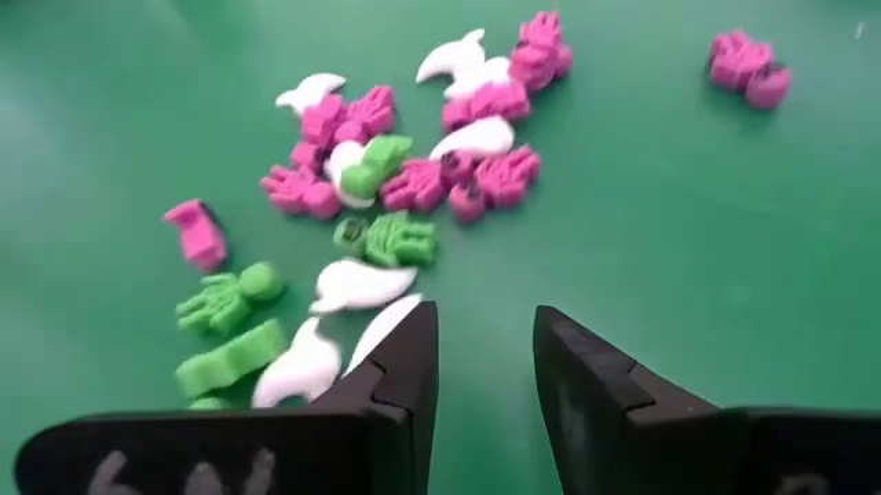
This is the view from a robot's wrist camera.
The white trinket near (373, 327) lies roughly five centimetres from the fingertips.
